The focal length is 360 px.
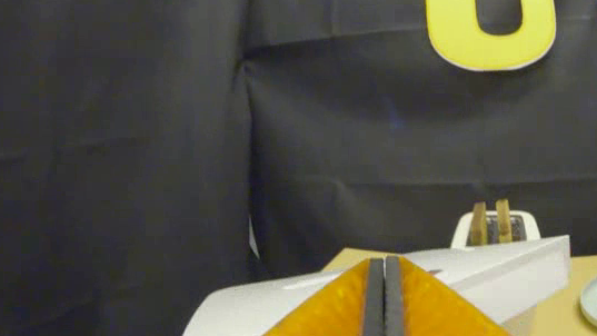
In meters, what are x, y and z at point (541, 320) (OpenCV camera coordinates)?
(0.369, 0.315, 0.438)

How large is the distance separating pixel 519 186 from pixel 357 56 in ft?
1.739

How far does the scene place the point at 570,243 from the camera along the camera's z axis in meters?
0.626

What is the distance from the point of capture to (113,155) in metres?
0.746

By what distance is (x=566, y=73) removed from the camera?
1.835 feet

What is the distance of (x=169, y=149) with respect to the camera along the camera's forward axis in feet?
2.862

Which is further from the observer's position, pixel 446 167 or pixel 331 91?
pixel 331 91

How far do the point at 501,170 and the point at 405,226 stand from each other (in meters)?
0.284

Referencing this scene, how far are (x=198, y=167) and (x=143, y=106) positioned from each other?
242 mm

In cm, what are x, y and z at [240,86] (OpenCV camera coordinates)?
(-18.4, -27.6, 105.7)

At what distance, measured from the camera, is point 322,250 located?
3.289 feet

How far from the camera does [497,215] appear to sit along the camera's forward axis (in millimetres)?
483

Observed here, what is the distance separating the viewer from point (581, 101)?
0.553 m

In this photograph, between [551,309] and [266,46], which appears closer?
[551,309]

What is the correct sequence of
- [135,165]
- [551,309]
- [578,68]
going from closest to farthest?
[551,309], [578,68], [135,165]

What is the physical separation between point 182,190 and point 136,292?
334 millimetres

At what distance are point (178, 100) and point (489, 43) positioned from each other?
2.534 ft

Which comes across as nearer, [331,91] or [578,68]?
[578,68]

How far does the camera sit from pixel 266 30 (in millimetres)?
990

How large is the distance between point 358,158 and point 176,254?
56.3 centimetres

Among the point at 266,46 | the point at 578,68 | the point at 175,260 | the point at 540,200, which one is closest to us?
the point at 578,68

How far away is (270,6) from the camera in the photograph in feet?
3.187

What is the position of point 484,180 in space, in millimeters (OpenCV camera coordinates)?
(408, 45, 716)
